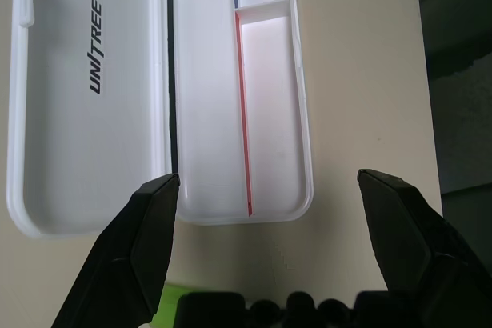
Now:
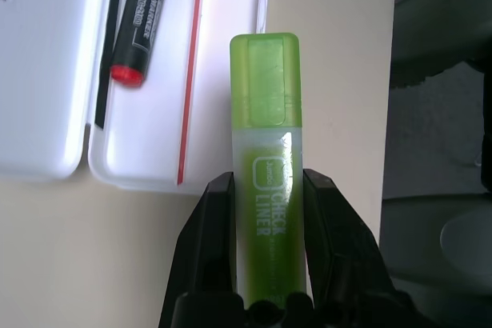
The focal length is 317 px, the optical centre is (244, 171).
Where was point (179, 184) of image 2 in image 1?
[250, 215]
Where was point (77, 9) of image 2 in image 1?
[144, 83]
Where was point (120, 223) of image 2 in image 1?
[205, 256]
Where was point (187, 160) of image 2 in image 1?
[254, 192]
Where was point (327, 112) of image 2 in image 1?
[374, 127]
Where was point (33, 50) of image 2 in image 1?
[119, 126]
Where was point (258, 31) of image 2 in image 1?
[296, 67]
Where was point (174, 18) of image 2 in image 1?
[221, 72]
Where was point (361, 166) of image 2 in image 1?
[416, 172]
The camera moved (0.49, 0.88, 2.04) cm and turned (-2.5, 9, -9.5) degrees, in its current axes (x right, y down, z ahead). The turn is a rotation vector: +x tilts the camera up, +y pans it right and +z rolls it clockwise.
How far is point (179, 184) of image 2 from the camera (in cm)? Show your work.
Same point in image 1: (250, 215)
Lens distortion: small
Without the rotation = (250, 215) rotated by (2.5, -9, 9.5) degrees = (194, 198)
Shift in x = 194 − 179 = 15 px
Pixels from centre = 194 − 244 = -50 px
Depth = (focal length × move right − pixels from centre × move ahead) ÷ shift = (317 × 0.49 − (-50) × 2.04) ÷ 15 = (155.33 − (-102)) ÷ 15 = 257.33 ÷ 15 = 17.2 cm
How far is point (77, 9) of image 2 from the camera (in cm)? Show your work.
Same point in image 1: (144, 83)
Lens distortion: small
Without the rotation = (144, 83) rotated by (2.5, -9, 9.5) degrees = (103, 41)
Shift in y = 41 − 9 = 32 px
Pixels from centre = 41 − 171 = -130 px
Depth = (focal length × move down − pixels from centre × move ahead) ÷ shift = (317 × 0.88 − (-130) × 2.04) ÷ 32 = (278.96 − (-265.2)) ÷ 32 = 544.16 ÷ 32 = 17.0 cm
